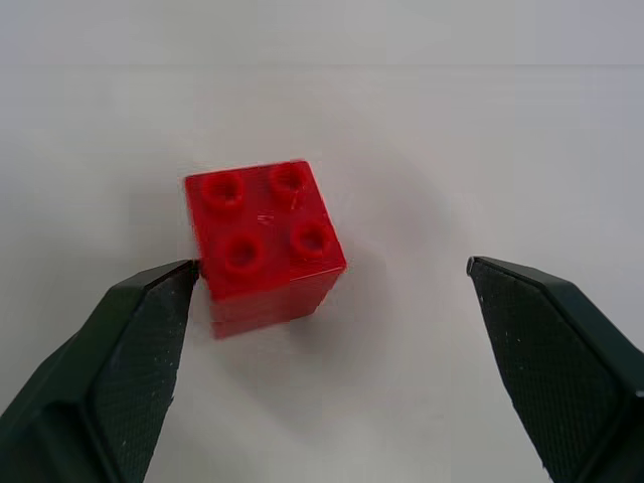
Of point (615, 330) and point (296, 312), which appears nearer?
point (615, 330)

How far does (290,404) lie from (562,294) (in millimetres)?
76

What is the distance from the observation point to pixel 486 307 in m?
0.094

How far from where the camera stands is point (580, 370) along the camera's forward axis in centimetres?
6.2

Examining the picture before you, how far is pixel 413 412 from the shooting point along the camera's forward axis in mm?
110

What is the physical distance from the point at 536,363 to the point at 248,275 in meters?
0.061

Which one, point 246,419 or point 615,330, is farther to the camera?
point 246,419

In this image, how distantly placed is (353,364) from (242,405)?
3.4 cm

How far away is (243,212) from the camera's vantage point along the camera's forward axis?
10.0 cm

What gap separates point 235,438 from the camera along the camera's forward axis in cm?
10.5

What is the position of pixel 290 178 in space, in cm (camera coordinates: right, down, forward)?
(-0.7, -1.6, 10.7)

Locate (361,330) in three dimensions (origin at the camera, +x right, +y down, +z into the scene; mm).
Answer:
(14, 28, 122)

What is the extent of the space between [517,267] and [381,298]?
47 mm

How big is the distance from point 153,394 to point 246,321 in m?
0.039

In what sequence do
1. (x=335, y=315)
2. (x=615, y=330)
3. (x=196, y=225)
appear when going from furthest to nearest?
(x=335, y=315) > (x=196, y=225) > (x=615, y=330)

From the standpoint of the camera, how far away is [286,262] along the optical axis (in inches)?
3.74

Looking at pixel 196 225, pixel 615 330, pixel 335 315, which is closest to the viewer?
pixel 615 330

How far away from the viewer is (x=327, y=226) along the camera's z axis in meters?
0.100

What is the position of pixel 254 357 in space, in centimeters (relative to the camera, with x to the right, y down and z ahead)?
(-1.8, 3.5, 11.7)

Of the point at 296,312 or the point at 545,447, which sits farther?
the point at 296,312

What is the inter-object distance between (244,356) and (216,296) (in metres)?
0.034

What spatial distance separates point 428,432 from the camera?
0.349 feet

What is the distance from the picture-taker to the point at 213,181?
10.0 cm
